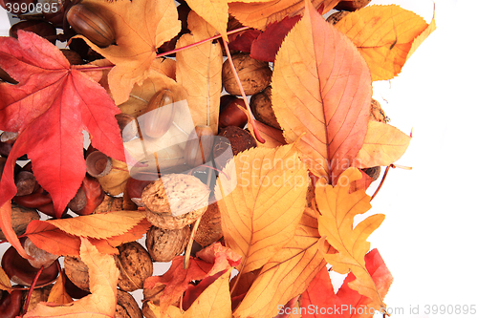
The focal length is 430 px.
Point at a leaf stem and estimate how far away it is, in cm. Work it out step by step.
Pixel: (172, 52)
Edges: (76, 69), (249, 27)
Apparent size = √((249 − 76)² + (69 − 27)²) = 178 px
Physical size ≈ 10.6 cm
Depth = focal length × physical size ÷ apparent size = 430 × 10.6 ÷ 178 = 25.6 cm
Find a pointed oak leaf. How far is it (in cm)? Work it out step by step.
Pixel: (348, 234)
Edges: (340, 175), (371, 307)
Apparent size = √((371 − 340)² + (307 − 175)²) = 136 px
Physical size ≈ 7.5 cm
Depth = focal length × physical size ÷ apparent size = 430 × 7.5 ÷ 136 = 23.7 cm
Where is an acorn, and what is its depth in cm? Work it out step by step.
Pixel: (159, 115)
Edges: (150, 137), (167, 90)
Apparent size = √((167 − 150)² + (137 − 90)²) = 50 px
Physical size ≈ 3.1 cm
Depth = focal length × physical size ÷ apparent size = 430 × 3.1 ÷ 50 = 26.7 cm
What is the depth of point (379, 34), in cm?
26.2
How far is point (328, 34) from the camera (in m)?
0.224
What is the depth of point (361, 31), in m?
0.264
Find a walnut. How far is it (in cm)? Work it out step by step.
Pixel: (175, 201)
Edges: (145, 208), (209, 191)
Apparent size = √((209 − 145)² + (208 − 191)²) = 66 px
Physical size ≈ 4.0 cm
Depth = focal length × physical size ÷ apparent size = 430 × 4.0 ÷ 66 = 26.1 cm
